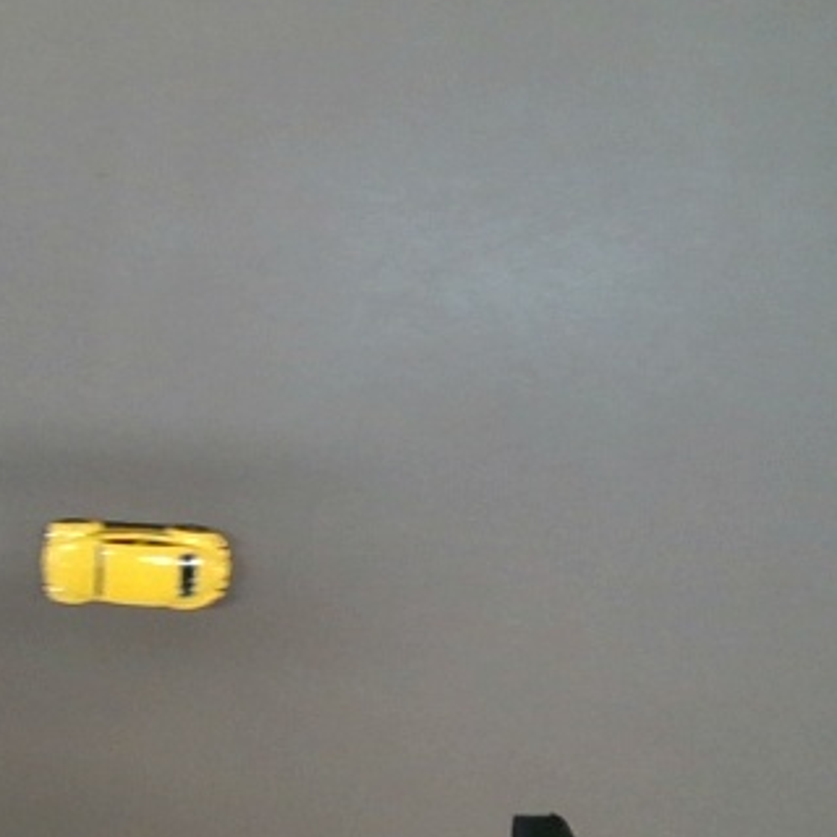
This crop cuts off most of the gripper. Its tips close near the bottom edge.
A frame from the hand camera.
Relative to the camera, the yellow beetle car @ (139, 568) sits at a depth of 57 cm.
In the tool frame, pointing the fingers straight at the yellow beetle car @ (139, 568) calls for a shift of 7 cm to the left and 5 cm down.
